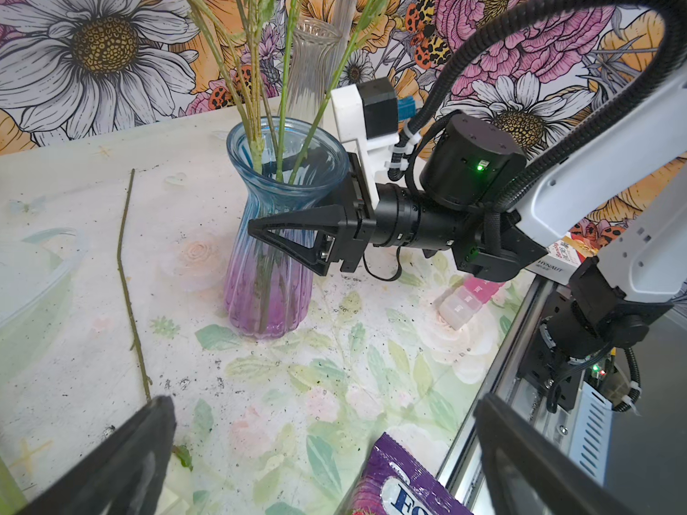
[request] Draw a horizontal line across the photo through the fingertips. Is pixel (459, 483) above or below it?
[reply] Below.
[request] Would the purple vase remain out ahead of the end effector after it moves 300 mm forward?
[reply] No.
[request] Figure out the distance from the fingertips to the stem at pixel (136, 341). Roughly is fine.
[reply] ~329 mm.
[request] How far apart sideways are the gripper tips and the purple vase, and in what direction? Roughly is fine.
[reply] Left: 55 mm.
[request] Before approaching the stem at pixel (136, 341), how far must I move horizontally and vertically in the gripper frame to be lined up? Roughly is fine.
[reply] Left: 206 mm, then down: 161 mm.
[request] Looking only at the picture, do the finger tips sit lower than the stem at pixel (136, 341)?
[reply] Yes.
